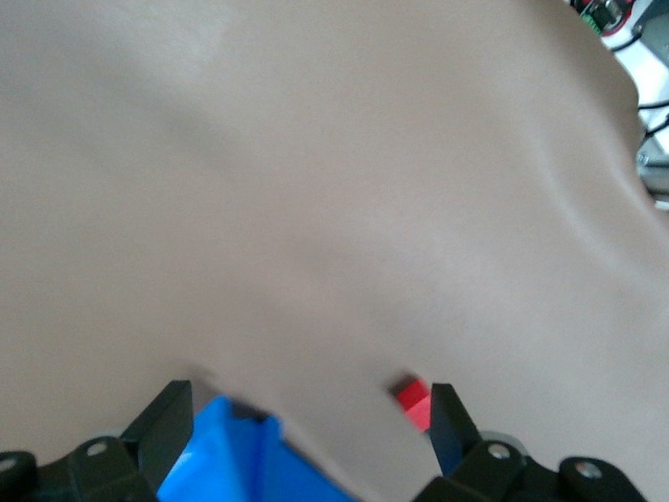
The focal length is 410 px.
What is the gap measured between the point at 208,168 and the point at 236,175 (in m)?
0.03

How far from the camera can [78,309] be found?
40.3 centimetres

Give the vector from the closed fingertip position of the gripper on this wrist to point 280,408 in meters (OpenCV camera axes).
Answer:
(-0.052, 0.106, 0.280)

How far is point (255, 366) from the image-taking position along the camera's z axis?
0.43 meters

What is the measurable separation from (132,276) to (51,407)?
0.17 meters

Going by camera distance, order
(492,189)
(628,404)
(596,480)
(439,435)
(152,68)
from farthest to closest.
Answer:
(628,404) → (492,189) → (152,68) → (439,435) → (596,480)

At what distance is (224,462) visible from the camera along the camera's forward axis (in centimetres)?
33.4

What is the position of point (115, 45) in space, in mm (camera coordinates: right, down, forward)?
(-194, -183, 350)

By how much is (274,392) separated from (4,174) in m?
0.33

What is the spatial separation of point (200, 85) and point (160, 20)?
0.06 meters

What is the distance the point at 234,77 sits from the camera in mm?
362

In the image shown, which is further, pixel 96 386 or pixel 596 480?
pixel 96 386

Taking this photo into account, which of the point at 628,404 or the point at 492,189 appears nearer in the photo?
the point at 492,189

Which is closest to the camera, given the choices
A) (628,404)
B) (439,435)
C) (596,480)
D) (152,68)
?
(596,480)

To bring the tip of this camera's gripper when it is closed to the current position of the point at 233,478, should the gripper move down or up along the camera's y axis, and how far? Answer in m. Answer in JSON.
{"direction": "down", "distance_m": 0.117}

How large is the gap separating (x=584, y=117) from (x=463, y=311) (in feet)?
0.73

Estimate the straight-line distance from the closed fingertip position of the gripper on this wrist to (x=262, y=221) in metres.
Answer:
0.26

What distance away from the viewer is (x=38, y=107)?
1.171 ft

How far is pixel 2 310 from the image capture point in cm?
39.7

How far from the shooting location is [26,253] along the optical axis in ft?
1.27

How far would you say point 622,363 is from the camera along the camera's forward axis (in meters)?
0.45

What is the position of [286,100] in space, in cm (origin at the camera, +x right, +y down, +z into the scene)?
(-4.6, -14.1, 37.0)

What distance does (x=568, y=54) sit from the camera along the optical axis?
37.1cm

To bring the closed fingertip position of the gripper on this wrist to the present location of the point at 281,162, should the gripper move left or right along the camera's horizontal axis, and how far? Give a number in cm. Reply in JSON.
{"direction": "left", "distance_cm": 4.3}

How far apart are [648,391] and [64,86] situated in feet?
2.22

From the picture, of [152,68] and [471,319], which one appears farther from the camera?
[471,319]

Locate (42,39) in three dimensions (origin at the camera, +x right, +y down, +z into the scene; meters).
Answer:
(-0.253, -0.185, 0.345)
